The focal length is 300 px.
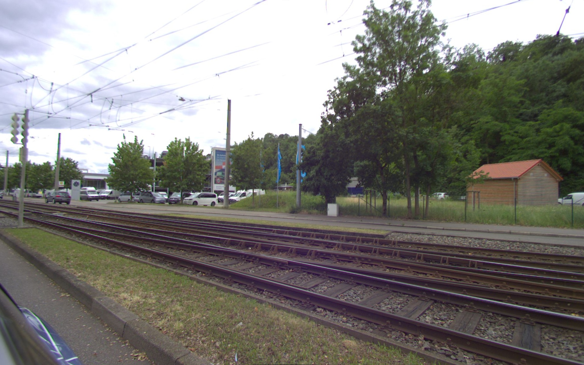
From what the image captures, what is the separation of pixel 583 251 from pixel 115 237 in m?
14.5

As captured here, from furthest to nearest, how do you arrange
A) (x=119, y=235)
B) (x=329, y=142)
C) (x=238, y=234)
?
1. (x=329, y=142)
2. (x=238, y=234)
3. (x=119, y=235)

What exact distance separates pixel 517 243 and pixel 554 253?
1.07m

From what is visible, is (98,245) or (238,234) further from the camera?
(238,234)

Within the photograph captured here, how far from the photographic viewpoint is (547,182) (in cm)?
2971

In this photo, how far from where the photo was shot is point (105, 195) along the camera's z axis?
76345 mm

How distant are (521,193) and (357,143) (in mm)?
19976

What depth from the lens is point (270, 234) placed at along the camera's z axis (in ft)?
41.6

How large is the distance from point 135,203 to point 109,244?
39510 millimetres

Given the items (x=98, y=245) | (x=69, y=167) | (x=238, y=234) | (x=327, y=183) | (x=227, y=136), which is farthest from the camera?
(x=69, y=167)

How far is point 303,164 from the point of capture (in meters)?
25.9

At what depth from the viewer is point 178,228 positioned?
12.6 m

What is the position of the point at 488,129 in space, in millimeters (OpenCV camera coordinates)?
(31563, -7956, 47781)

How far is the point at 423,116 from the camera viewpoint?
66.8ft

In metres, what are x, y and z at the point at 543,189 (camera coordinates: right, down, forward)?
(24.96, 0.77, 29.62)

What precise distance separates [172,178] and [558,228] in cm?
3528

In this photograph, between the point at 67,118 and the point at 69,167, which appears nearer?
the point at 67,118

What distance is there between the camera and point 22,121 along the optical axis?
12.1 metres

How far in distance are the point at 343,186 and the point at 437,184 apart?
24.2ft

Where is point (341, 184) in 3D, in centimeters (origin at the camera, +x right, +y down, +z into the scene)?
(449, 22, 2526)

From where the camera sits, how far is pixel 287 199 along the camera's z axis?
34054 millimetres

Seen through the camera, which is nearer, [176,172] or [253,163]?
[253,163]

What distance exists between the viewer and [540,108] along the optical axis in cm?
4884
